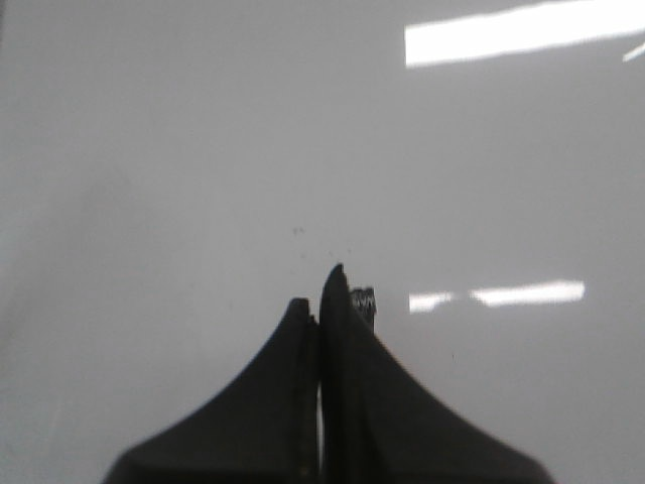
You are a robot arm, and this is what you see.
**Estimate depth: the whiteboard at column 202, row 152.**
Around 44 cm.

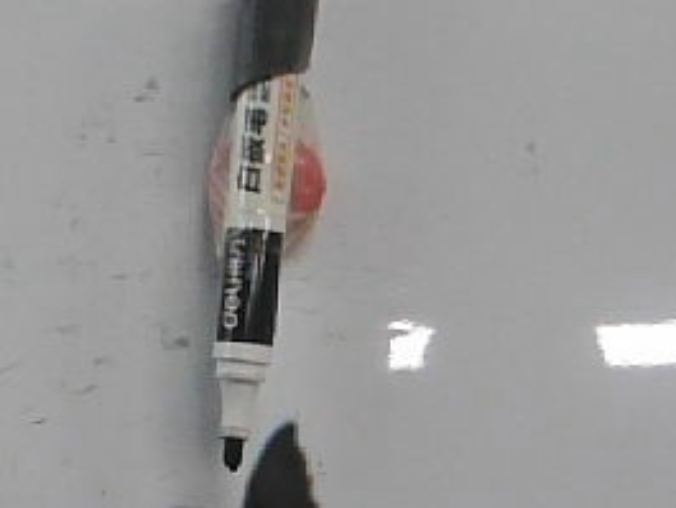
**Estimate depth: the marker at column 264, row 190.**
Around 30 cm.

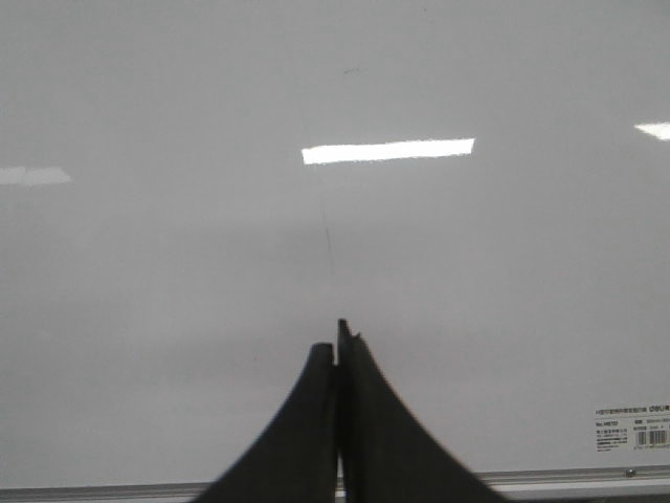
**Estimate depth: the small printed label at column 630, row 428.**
Around 32 cm.

